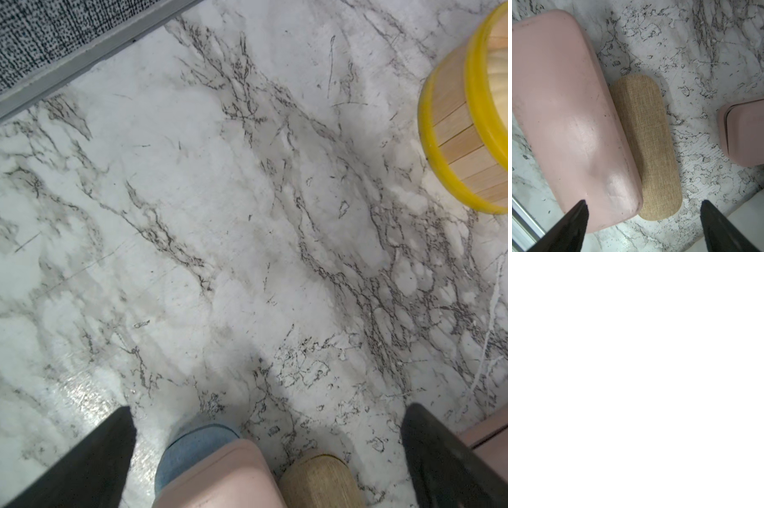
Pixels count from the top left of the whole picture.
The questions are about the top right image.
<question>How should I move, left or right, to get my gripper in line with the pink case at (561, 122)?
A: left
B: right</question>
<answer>A</answer>
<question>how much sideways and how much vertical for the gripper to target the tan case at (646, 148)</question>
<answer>right 0 mm / up 8 mm</answer>
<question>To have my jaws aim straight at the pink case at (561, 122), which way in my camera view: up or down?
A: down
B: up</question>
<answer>B</answer>
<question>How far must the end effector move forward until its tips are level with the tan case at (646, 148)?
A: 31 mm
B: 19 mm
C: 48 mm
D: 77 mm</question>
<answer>C</answer>
